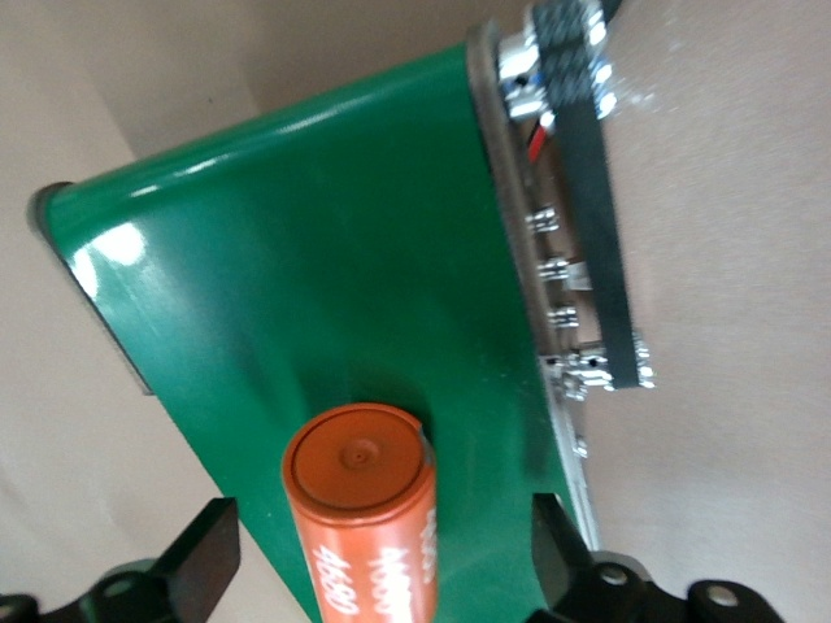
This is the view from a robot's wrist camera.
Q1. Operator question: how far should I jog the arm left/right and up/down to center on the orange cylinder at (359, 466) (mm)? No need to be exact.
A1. left 7 mm and up 21 mm

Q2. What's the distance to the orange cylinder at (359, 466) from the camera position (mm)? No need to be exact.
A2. 143 mm

